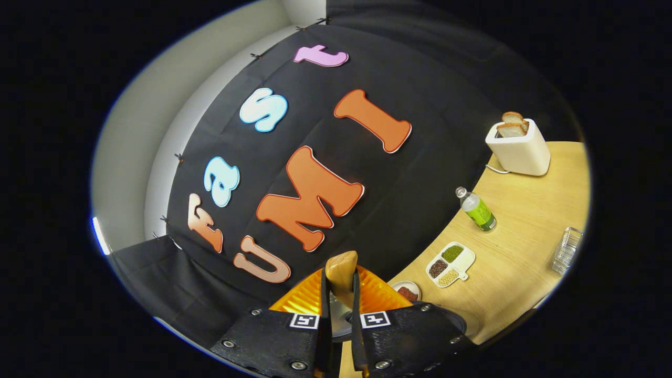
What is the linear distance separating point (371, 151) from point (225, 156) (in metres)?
0.628

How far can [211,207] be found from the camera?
647 millimetres

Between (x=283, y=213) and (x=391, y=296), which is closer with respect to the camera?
(x=391, y=296)

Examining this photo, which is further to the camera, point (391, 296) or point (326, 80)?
point (326, 80)

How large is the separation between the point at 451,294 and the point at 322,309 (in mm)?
508

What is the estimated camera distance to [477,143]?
1.814ft

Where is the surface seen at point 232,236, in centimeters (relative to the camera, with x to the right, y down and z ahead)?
(-51.1, 24.3, 66.1)

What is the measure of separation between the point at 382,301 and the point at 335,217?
54.0 centimetres

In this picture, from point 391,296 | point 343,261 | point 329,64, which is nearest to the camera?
point 391,296

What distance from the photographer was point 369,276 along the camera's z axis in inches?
4.61

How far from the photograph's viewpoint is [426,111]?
548mm

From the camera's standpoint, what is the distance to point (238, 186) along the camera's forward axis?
624mm

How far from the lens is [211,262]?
0.704m

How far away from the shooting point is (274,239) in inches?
25.53

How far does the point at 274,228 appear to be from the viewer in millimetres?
640

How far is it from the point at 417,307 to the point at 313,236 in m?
0.603

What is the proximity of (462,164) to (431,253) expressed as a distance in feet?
1.482

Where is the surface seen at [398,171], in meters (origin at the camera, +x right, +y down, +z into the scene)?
(0.221, -0.084, 0.592)

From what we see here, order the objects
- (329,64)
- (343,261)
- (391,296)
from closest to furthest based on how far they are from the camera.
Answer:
(391,296), (343,261), (329,64)

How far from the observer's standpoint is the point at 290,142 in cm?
58.8

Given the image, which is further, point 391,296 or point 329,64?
point 329,64

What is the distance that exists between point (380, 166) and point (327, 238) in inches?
14.57

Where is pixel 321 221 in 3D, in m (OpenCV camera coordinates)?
(-0.065, 0.128, 0.622)
